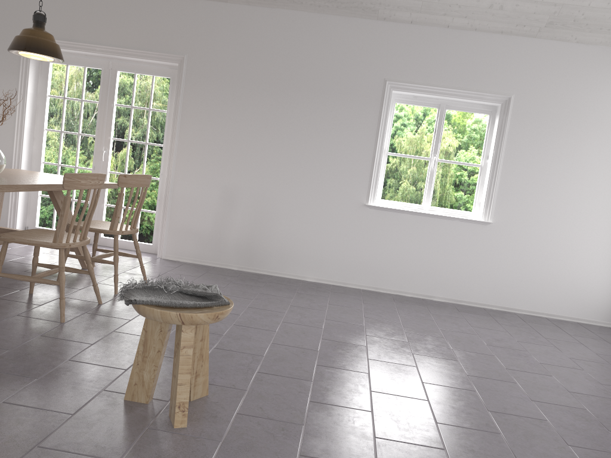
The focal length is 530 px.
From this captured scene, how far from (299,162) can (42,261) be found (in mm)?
2535

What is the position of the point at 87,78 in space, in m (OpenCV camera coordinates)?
(-2.33, -1.61, 5.64)

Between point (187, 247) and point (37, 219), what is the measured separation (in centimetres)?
179

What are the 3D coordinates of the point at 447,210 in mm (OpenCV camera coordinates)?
(1457, -186, 5417)

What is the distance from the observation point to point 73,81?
566 centimetres

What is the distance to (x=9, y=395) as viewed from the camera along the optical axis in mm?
2200

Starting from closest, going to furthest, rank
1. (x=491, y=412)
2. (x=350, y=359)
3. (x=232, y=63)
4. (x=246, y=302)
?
(x=491, y=412), (x=350, y=359), (x=246, y=302), (x=232, y=63)

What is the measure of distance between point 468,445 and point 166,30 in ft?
15.4

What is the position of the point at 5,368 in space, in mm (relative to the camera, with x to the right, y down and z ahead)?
(-1384, 645, 2438)

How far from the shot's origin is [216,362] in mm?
2875

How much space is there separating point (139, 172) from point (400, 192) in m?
2.79

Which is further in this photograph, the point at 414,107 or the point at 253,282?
the point at 414,107

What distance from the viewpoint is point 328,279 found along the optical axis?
212 inches

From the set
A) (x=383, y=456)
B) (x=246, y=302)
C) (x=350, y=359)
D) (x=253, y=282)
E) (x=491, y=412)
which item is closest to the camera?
(x=383, y=456)

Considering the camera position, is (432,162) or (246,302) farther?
(432,162)

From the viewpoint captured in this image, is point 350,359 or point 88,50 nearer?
point 350,359

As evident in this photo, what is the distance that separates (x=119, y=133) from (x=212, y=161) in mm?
1133

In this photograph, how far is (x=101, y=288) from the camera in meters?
4.04

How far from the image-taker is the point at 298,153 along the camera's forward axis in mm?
5309

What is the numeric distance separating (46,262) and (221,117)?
2.13 m

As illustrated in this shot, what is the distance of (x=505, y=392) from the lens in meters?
3.03

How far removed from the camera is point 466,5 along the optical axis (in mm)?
4824

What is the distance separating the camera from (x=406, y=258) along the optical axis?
531cm
